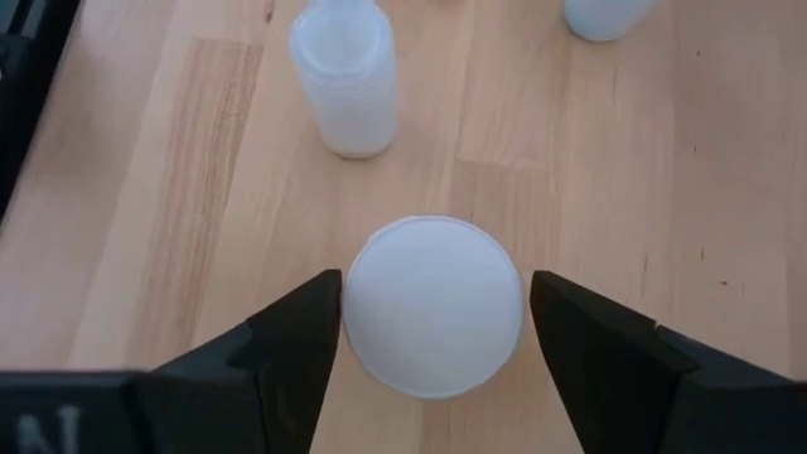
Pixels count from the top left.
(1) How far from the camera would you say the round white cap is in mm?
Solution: around 99 mm
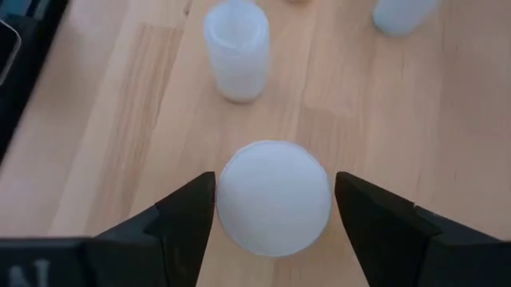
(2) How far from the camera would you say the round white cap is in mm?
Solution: around 95 mm
